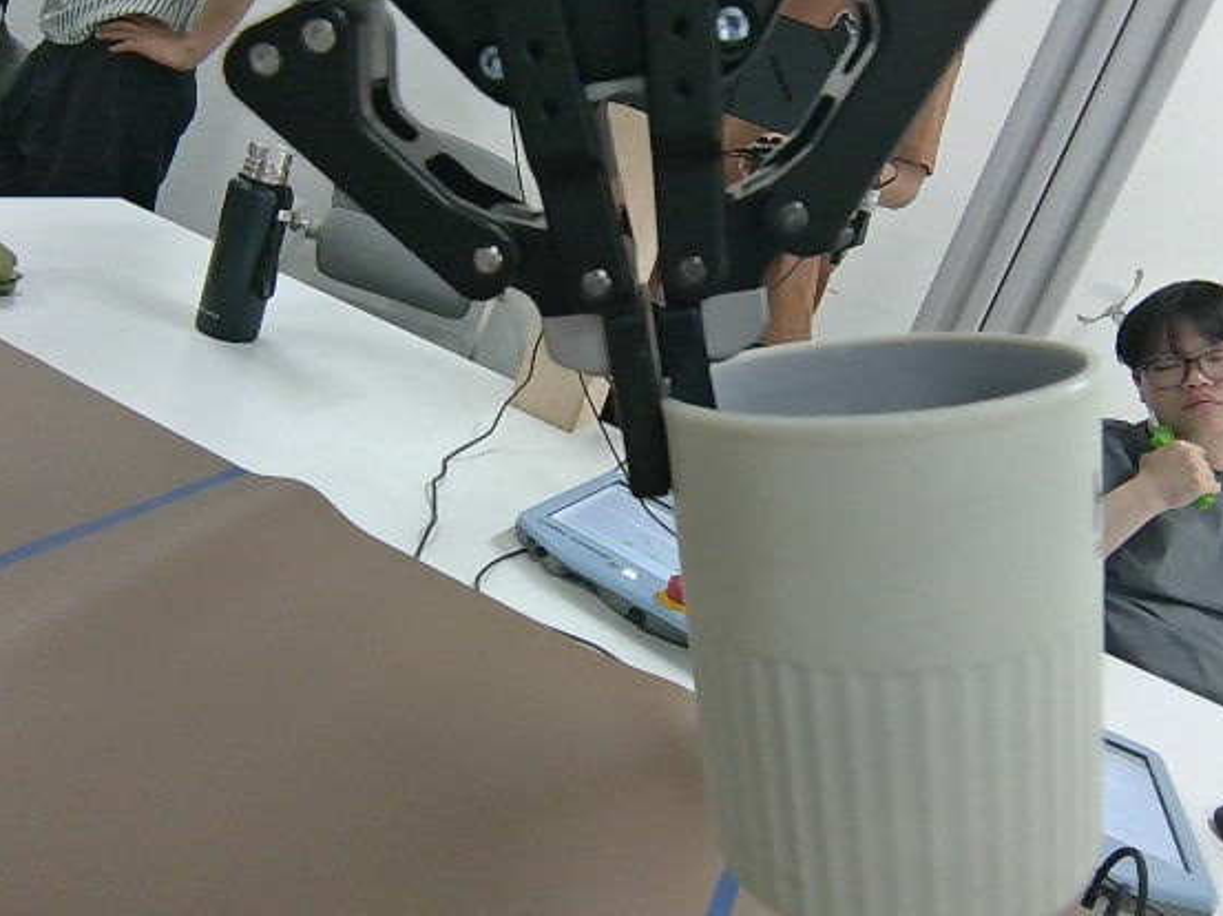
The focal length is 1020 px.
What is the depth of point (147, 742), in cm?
44.8
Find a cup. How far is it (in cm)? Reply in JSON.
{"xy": [890, 496], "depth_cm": 15.3}
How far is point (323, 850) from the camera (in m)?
0.426
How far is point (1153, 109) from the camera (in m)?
0.467
